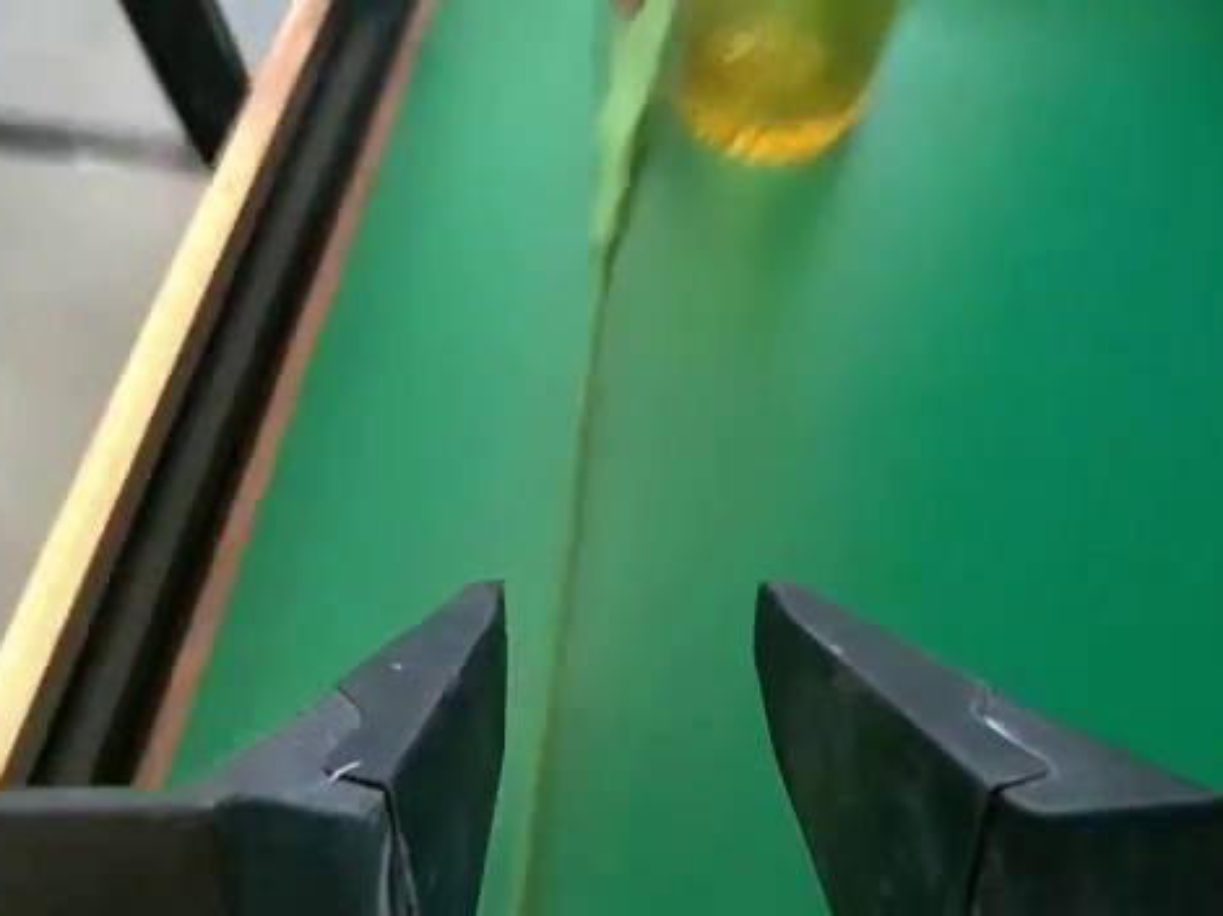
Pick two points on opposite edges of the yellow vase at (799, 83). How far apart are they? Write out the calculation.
True size ≈ 5.6 cm
Edge pixels: (677, 83), (867, 83)
Size in pixels = 867 − 677 = 190 px
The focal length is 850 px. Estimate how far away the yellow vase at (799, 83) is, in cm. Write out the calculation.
Depth = focal length × true size / size in pixels = 850 × 5.6 / 190 = 25.1 cm
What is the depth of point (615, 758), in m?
0.19
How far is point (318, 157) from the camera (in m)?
0.25
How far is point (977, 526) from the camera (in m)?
0.21
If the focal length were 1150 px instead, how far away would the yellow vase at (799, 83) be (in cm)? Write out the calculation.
Depth = focal length × true size / size in pixels = 1150 × 5.6 / 190 = 33.9 cm
